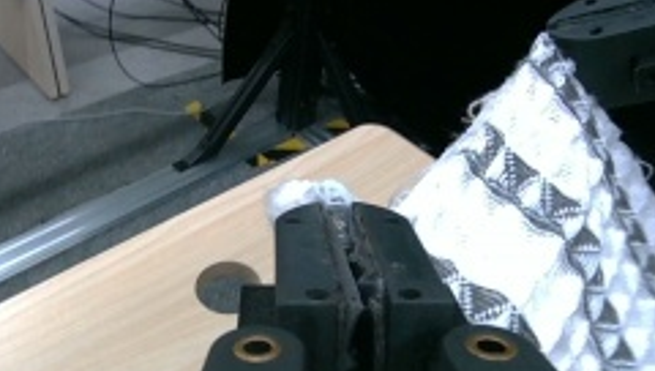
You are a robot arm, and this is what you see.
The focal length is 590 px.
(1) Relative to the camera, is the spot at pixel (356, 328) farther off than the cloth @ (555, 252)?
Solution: No.
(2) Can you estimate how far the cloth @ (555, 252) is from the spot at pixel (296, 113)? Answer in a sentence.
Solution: The Euclidean distance from the spot at pixel (296, 113) to the cloth @ (555, 252) measures 1464 millimetres.
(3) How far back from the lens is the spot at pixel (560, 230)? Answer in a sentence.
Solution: The camera sees the spot at pixel (560, 230) at a depth of 130 millimetres.
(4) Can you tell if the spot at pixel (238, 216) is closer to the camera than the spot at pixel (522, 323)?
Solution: No.
